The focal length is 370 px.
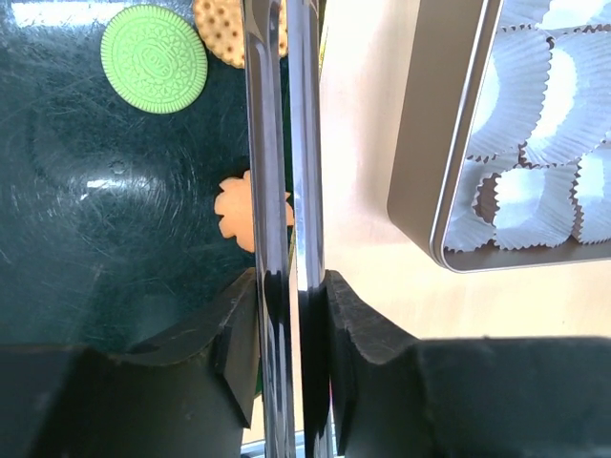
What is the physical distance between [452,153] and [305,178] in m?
0.097

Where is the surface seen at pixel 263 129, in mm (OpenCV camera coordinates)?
(-13, -30, 107)

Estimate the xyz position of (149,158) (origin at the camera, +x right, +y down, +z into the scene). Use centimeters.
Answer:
(-8.0, -3.8, 18.8)

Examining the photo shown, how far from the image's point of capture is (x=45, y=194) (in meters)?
0.184

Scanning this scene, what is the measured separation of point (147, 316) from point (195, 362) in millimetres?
179

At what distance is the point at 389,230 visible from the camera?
0.248m

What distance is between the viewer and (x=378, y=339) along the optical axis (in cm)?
7.8

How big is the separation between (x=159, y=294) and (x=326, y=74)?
157mm

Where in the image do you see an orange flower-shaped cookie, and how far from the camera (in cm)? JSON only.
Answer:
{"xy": [235, 210], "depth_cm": 19.6}

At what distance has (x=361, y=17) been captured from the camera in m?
0.187

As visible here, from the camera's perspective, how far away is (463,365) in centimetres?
3.2

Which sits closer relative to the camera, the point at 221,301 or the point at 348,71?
the point at 221,301

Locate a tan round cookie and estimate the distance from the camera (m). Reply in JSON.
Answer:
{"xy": [218, 29], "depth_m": 0.158}

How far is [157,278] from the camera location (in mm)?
218

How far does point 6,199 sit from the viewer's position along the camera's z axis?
0.180m

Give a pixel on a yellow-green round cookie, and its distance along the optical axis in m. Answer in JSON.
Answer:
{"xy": [154, 46], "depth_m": 0.158}

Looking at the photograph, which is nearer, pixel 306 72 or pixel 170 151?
pixel 306 72

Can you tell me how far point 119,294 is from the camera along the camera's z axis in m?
0.217

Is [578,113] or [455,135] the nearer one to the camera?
[455,135]

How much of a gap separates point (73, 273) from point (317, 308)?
161 millimetres
